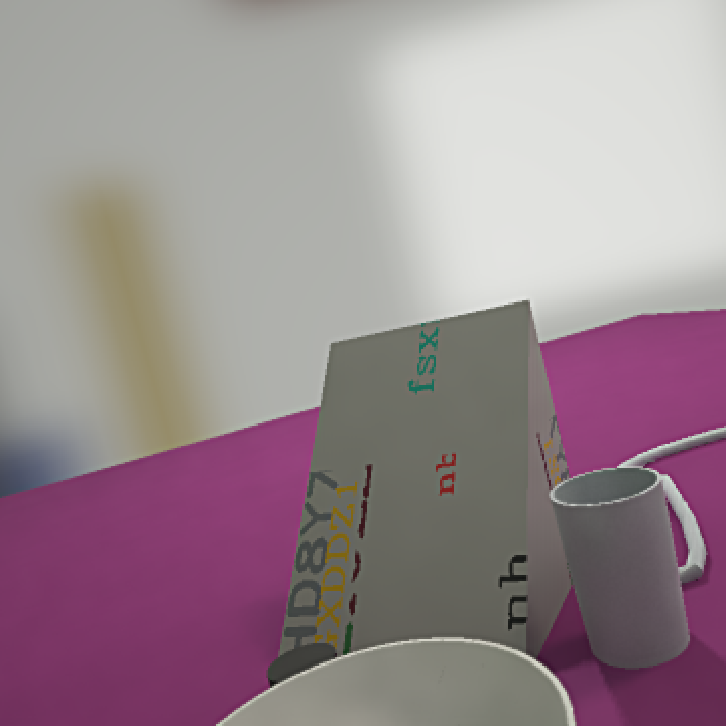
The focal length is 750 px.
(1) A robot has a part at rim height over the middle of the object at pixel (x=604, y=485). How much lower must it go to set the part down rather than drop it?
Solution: 1.9 inches
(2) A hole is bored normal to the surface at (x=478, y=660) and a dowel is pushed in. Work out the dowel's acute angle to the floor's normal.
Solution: 87°
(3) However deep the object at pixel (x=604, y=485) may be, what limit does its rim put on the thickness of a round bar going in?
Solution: 1.2 inches
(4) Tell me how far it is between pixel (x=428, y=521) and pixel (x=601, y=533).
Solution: 2.9 inches
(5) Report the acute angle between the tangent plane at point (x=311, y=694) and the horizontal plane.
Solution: 84°
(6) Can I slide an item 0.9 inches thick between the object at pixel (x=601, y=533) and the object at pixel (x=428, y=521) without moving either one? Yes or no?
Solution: no
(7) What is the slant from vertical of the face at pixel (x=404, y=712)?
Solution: 32°
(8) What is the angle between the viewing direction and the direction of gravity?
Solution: 85°
